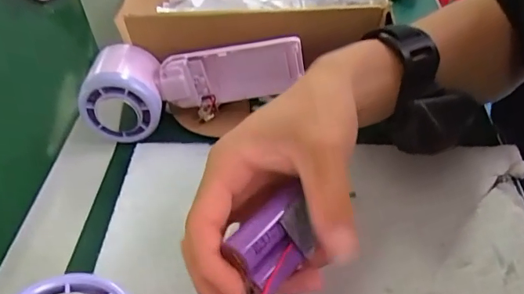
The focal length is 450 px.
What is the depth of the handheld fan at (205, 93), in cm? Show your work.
Opposite edges: (82, 82), (304, 72)
Real size ≈ 17.3 cm
Size in pixels = √((304 - 82)² + (82 - 72)²) = 222 px
Depth = focal length × real size / size in pixels = 450 × 17.3 / 222 = 35.1 cm
